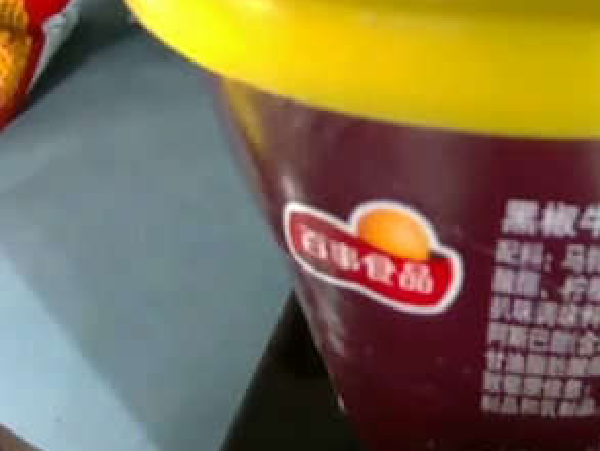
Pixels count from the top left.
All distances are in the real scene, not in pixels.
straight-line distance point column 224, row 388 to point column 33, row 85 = 29 centimetres
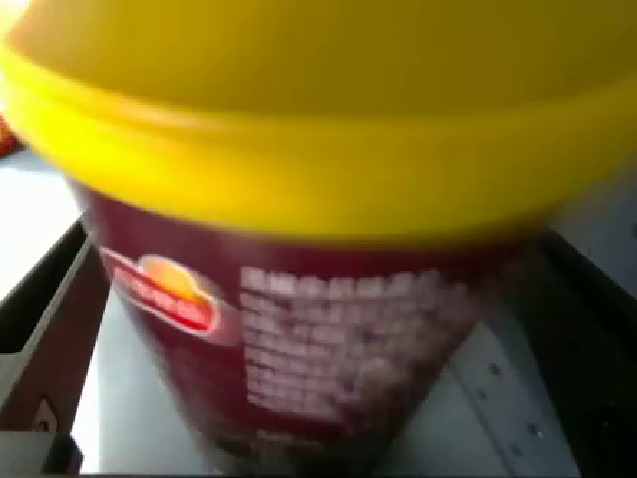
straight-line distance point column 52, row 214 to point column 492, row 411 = 29 centimetres
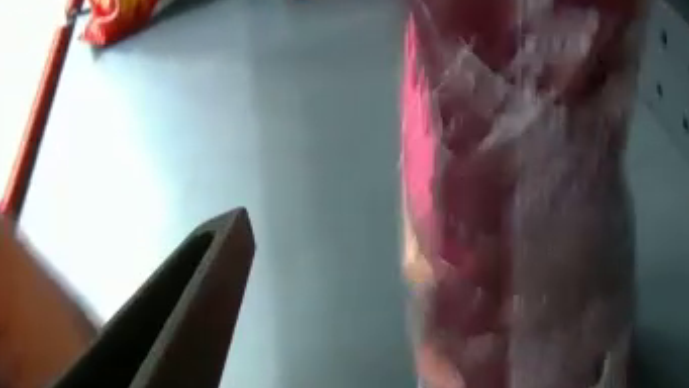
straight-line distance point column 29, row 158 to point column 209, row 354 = 29 centimetres
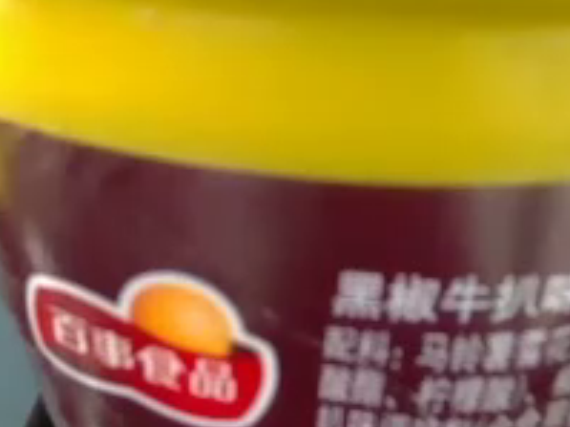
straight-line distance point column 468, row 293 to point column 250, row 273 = 1 centimetre
